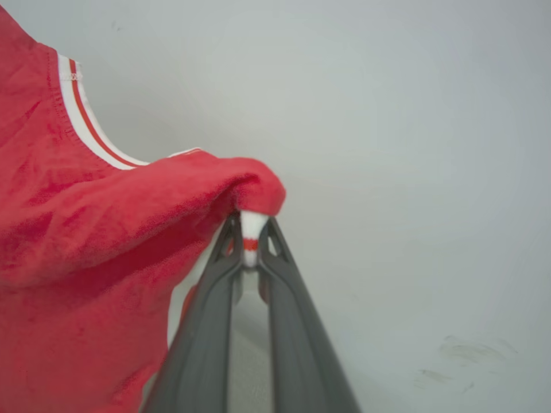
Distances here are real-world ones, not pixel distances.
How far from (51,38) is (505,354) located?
2.985 feet

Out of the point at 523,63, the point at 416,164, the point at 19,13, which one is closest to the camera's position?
the point at 523,63

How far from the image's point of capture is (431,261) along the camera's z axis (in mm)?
425

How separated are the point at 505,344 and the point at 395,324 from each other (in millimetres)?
163

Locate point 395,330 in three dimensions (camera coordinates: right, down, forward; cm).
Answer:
(20.7, 21.6, 50.3)

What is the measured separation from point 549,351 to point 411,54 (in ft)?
1.615

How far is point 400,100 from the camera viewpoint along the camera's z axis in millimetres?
327

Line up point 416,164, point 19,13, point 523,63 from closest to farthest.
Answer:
point 523,63 < point 416,164 < point 19,13

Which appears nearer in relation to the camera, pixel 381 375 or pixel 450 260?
pixel 450 260

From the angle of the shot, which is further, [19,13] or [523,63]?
[19,13]

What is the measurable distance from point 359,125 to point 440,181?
12.1cm

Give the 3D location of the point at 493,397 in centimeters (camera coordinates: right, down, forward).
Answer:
(35.4, 31.0, 46.6)

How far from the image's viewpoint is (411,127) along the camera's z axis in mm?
339

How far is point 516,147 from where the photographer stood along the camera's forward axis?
318mm

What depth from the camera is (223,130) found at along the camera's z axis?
412 millimetres

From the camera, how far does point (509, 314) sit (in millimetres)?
430

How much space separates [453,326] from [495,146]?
0.303 meters

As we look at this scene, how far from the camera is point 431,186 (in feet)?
1.209

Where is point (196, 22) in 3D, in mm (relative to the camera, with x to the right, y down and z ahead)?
(-101, -237, 342)

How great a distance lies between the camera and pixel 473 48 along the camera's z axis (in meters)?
0.283

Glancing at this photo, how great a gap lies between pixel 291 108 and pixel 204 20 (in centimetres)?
15.6

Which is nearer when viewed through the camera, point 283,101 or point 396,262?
point 283,101

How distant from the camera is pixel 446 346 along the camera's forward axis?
49.6cm
